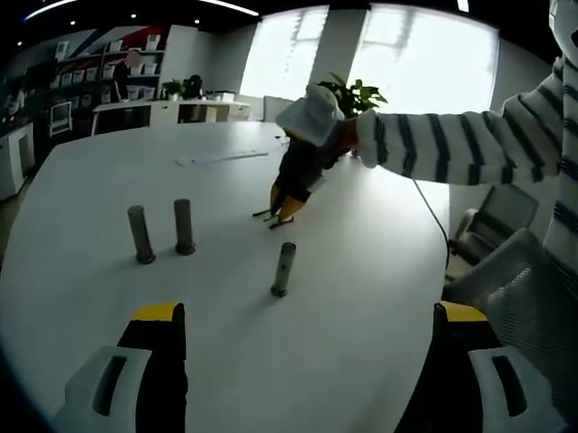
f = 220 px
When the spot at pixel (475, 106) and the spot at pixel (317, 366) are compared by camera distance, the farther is the spot at pixel (475, 106).
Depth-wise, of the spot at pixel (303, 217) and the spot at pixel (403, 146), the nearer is the spot at pixel (403, 146).
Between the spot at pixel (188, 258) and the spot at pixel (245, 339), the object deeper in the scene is the spot at pixel (188, 258).
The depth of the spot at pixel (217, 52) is 4.056 m.
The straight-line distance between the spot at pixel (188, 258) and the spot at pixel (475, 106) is 2.749 m.
